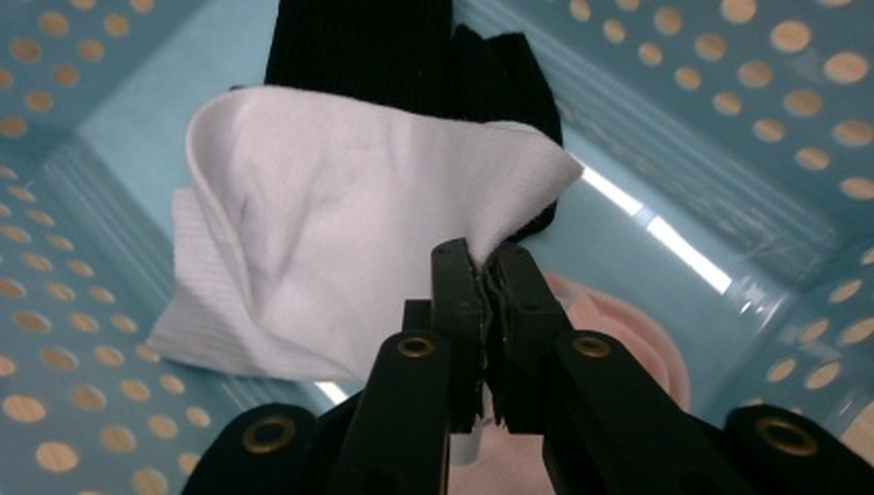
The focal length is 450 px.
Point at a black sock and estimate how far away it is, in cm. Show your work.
Location: (374, 46)
Endpoints: (272, 44), (443, 58)
Size in the image = sqrt((443 - 272)^2 + (58 - 44)^2) = 172 px
Actual size: about 6.5 cm
Depth = focal length * actual size / size in the image = 450 * 6.5 / 172 = 17.0 cm
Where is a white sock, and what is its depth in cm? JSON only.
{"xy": [312, 232], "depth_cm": 15.9}
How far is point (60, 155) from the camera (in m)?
0.202
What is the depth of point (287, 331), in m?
0.156
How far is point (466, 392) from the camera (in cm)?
7.9
